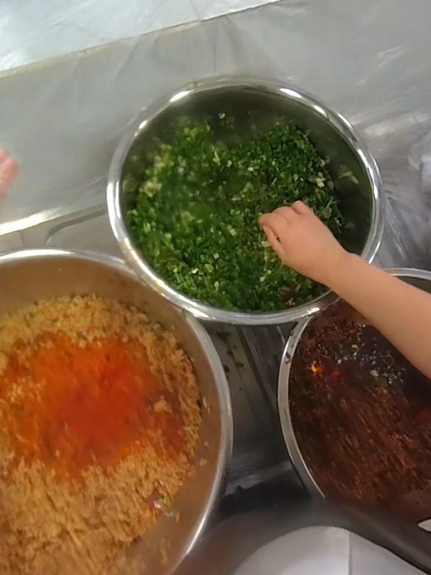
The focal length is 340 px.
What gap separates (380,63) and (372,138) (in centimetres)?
12.5

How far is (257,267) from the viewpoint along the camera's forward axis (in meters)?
0.561

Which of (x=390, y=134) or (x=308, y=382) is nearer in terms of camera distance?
(x=308, y=382)

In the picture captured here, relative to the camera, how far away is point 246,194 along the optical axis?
2.043 feet

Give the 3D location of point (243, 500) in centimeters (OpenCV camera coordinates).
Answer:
(3.4, 25.4, 40.8)

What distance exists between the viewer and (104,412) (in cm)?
51.9

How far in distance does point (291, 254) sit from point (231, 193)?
0.253m

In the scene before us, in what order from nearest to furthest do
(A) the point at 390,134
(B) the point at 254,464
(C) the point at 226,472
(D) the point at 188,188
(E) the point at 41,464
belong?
1. (C) the point at 226,472
2. (E) the point at 41,464
3. (B) the point at 254,464
4. (D) the point at 188,188
5. (A) the point at 390,134

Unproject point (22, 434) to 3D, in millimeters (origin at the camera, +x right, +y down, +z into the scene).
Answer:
(-285, 217, 505)

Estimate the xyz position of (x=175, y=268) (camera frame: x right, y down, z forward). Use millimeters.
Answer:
(-61, -29, 524)

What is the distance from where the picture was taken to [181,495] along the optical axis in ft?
1.556

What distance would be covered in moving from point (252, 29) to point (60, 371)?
0.579 m

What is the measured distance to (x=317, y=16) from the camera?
1.637 ft

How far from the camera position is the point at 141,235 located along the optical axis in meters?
0.530

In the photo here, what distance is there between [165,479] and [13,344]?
1.015 feet

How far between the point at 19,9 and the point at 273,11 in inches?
13.12

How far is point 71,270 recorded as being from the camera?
1.779ft

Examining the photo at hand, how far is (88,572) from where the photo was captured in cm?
42.7

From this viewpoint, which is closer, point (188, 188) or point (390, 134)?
point (188, 188)

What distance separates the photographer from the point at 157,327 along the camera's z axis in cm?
53.9

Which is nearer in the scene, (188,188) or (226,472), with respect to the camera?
(226,472)

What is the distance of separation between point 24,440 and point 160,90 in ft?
1.846

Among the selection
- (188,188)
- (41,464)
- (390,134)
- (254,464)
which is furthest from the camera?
(390,134)
